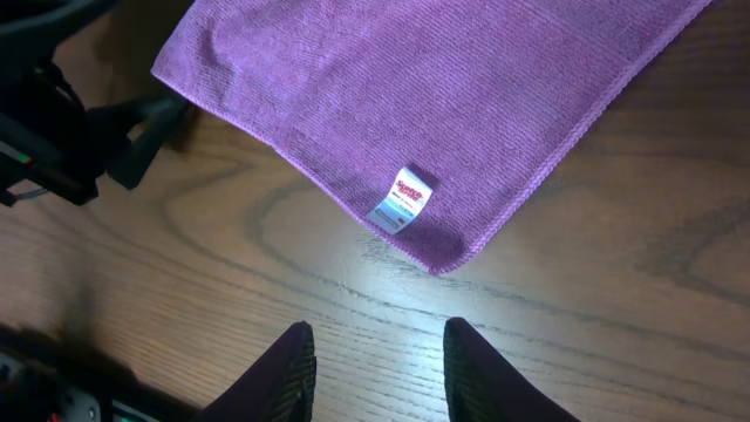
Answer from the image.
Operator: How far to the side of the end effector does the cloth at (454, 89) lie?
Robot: Right by 42 millimeters.
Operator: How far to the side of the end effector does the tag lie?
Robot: Right by 12 millimeters.
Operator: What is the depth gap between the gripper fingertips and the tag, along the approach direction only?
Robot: About 120 millimeters.
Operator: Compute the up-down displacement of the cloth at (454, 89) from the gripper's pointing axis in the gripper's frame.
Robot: Up by 46 millimeters.
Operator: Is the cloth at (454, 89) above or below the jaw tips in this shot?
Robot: Above.
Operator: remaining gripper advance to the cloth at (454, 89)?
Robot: About 132 millimeters.
